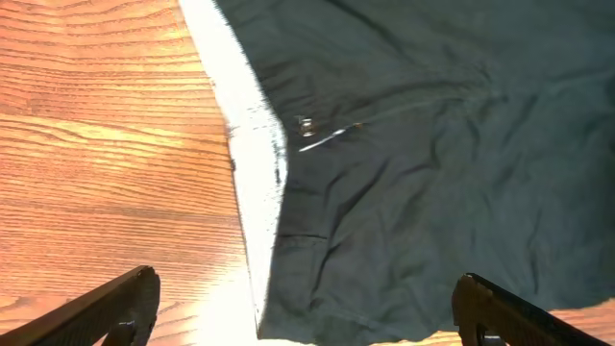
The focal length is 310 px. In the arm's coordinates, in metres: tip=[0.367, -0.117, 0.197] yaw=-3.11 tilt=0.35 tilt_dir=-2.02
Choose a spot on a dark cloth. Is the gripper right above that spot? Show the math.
Dark cloth: at (462, 186)
Spot straight below the gripper: (271, 178)
Error right in the picture ≈ 0.200 m
Error up in the picture ≈ -0.011 m
Picture right, in the arm's axes = (cos(yaw), sin(yaw)) = (cos(-3.11), sin(-3.11)) = (-1.000, -0.032)
Picture up, in the arm's axes = (-sin(yaw), cos(yaw)) = (0.032, -1.000)
Move = error right × picture right + error up × picture up = 0.200 × (-1.000, -0.032) + (-0.011) × (0.032, -1.000) = (-0.200, 0.005) m
New position = tip + move = (0.367, -0.117) + (-0.200, 0.005) = (0.167, -0.112) m
Distance to move = √((-0.200)² + 0.005²) = 0.200 m
Lined up (within 0.02 m)? 0.200 ≥ 0.02, so no
